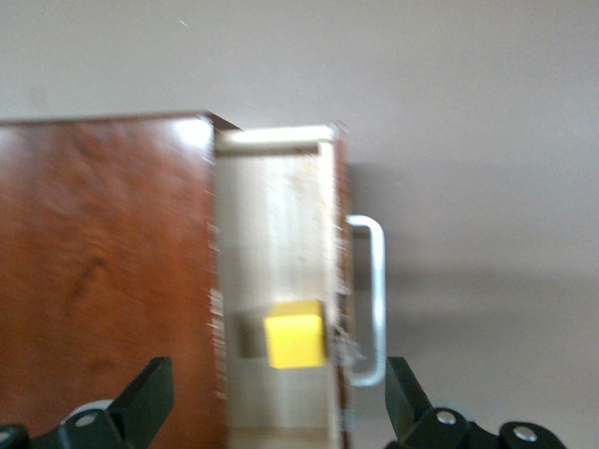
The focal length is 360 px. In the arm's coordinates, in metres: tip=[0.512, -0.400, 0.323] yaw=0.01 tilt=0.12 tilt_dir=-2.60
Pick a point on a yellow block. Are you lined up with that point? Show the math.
Yellow block: at (294, 325)
Spot straight below the gripper: (312, 261)
Error right in the image ≈ -0.013 m
Error up in the image ≈ -0.048 m
Image right, in the arm's axes = (cos(yaw), sin(yaw)) = (cos(0.01), sin(0.01)) = (1.000, 0.010)
Image up, in the arm's axes = (-sin(yaw), cos(yaw)) = (-0.010, 1.000)
Move = error right · image right + error up · image up = -0.013 · (1.000, 0.010) + (-0.048) · (-0.010, 1.000) = (-0.013, -0.048) m
New position = tip + move = (0.512, -0.400) + (-0.013, -0.048) = (0.499, -0.448) m
Length of the move = √((-0.013)² + (-0.048)²) = 0.050 m
Lined up (within 0.02 m)? 0.050 ≥ 0.02, so no
